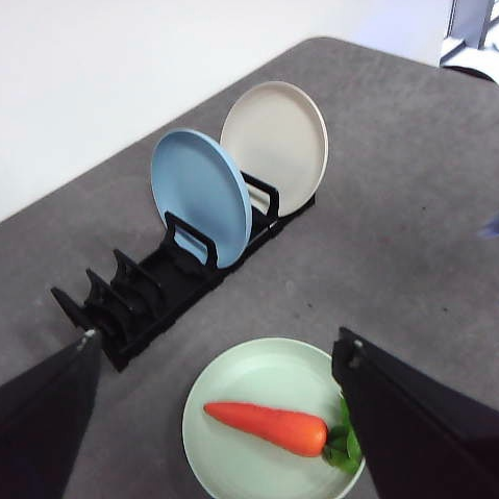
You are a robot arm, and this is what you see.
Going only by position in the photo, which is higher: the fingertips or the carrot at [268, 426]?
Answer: the fingertips
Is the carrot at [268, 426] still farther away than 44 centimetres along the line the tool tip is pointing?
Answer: no
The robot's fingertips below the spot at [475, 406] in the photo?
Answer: no
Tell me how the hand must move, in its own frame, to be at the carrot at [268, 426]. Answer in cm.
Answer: right: 5.3 centimetres; down: 27.9 centimetres; forward: 29.0 centimetres
